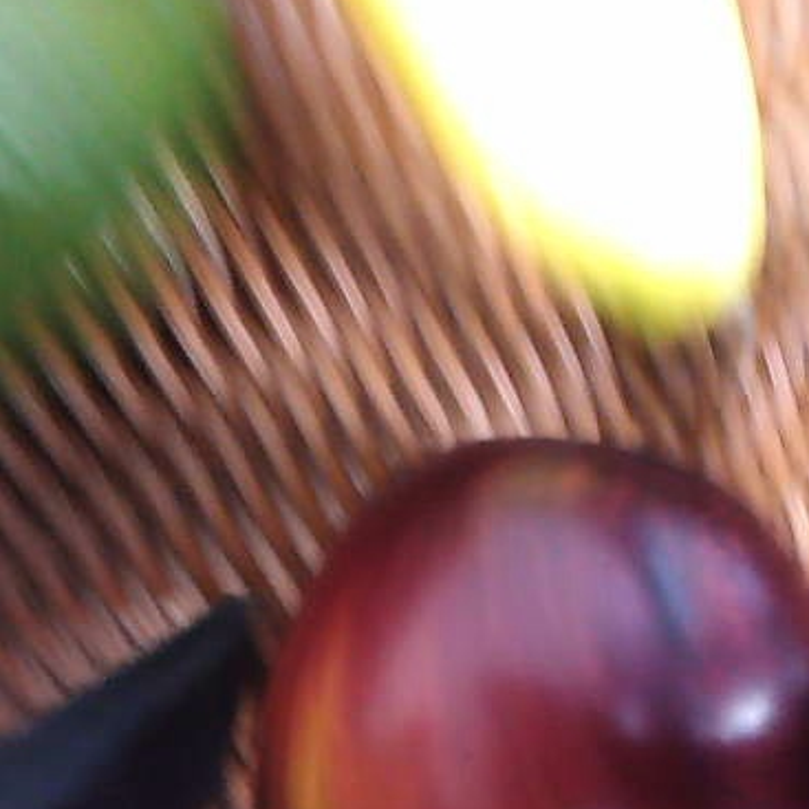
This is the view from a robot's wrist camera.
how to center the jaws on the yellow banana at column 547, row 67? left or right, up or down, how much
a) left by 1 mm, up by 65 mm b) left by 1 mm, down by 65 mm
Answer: a) left by 1 mm, up by 65 mm
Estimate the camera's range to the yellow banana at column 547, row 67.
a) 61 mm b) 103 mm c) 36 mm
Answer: b) 103 mm
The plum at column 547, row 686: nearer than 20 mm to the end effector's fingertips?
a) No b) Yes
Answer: a) No
